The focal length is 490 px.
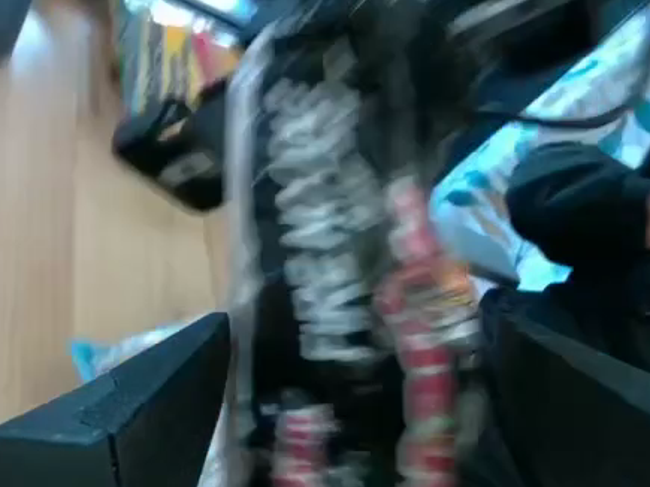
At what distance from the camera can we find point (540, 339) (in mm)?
90

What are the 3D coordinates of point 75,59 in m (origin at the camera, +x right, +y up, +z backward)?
(-0.210, 0.155, -0.400)

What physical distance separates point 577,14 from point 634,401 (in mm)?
137

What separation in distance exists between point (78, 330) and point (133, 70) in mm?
216

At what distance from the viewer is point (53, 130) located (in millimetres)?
342

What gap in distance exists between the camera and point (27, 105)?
34.1 centimetres

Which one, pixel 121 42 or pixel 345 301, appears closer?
pixel 345 301

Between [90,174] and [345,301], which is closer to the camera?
[345,301]

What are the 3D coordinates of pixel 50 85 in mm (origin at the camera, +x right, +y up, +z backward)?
(-211, 121, -365)

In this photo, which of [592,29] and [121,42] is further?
[121,42]

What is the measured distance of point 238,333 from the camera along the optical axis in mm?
107

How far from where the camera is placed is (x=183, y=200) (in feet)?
0.75

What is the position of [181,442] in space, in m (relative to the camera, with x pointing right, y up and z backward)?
(-0.024, -0.033, -0.079)

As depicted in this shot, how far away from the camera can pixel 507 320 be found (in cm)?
10.3

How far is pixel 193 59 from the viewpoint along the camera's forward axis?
16.03 inches

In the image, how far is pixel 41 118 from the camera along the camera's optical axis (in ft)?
1.12

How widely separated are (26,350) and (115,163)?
0.16 metres

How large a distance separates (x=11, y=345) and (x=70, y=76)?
23.9 cm

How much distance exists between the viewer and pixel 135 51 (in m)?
0.39

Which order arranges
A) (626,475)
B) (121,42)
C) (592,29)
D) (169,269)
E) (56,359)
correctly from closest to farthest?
(626,475) < (592,29) < (56,359) < (169,269) < (121,42)

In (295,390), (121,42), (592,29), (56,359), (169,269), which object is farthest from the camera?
(121,42)

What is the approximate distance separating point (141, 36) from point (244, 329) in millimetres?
361

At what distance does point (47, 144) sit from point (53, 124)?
0.072 ft
